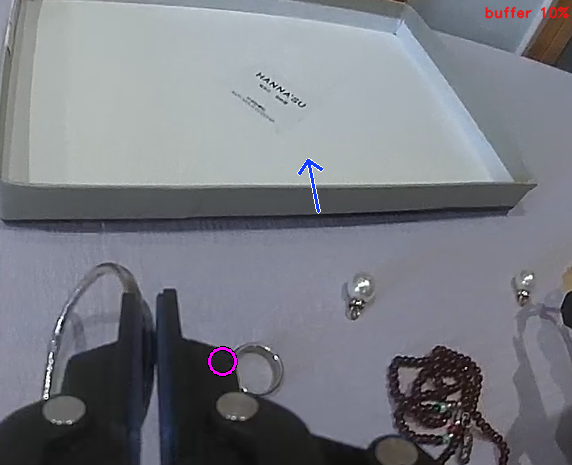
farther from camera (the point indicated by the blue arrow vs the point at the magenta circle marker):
The point indicated by the blue arrow
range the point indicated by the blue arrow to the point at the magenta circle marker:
18.5cm
